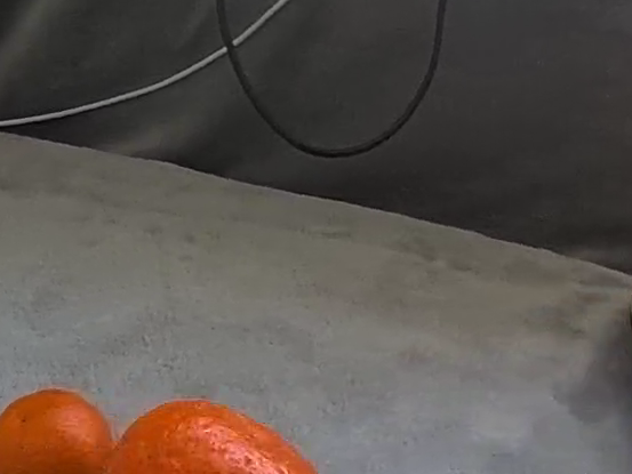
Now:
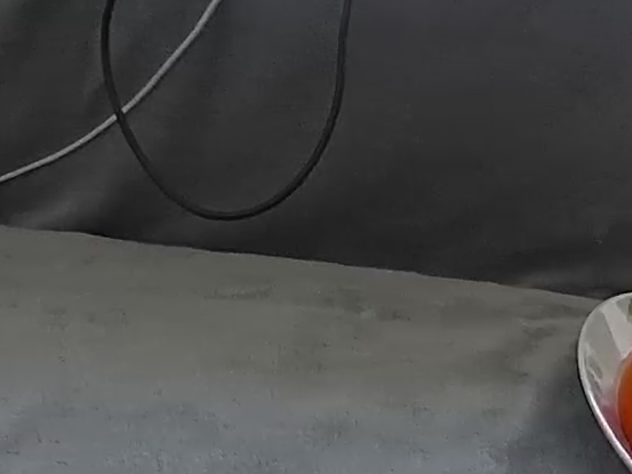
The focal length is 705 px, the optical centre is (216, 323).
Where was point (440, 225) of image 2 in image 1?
[502, 192]
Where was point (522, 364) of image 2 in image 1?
[577, 322]
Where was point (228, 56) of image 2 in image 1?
[329, 10]
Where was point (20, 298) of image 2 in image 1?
[117, 216]
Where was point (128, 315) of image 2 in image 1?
[222, 240]
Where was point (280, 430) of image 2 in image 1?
[369, 354]
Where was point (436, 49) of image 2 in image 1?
[517, 26]
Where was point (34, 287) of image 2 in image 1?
[130, 207]
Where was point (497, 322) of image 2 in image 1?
[553, 284]
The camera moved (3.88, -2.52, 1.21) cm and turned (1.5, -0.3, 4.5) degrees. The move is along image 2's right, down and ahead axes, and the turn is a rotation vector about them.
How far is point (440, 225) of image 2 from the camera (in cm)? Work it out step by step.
In image 1: (502, 192)
Lens distortion: too large to triangulate
Depth by eye: about 36.5 cm
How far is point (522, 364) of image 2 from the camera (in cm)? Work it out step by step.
In image 1: (577, 322)
Lens distortion: too large to triangulate
Depth by eye: about 30.7 cm
